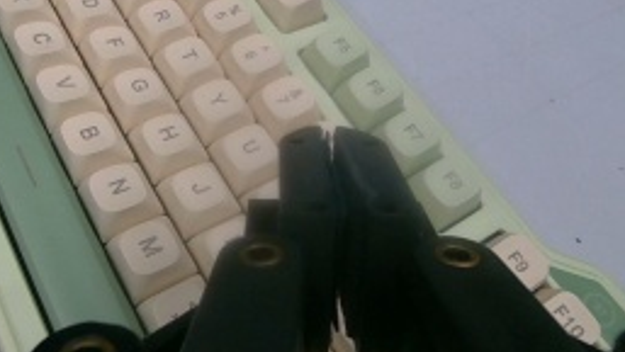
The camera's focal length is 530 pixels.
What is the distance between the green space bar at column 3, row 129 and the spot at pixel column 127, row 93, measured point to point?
3.4cm
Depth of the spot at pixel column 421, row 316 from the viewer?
7.1cm
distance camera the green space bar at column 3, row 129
13.7cm
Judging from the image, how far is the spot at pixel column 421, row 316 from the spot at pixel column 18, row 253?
10.7cm
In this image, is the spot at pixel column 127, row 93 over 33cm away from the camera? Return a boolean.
false
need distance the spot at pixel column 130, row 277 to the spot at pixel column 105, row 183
2.6cm
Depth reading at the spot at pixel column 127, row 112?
14.9cm
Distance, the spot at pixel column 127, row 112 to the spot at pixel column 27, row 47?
3.7cm
